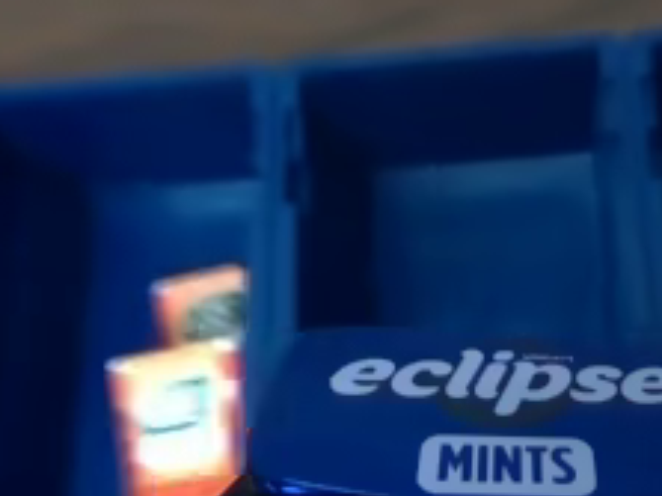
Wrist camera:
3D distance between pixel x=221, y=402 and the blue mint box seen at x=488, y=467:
22.8 centimetres
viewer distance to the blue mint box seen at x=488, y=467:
6.8 centimetres
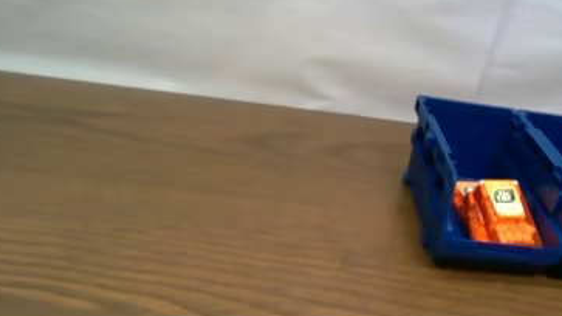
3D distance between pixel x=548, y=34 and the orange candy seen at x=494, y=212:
28.5 centimetres
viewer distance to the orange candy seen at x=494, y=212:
37.9 centimetres
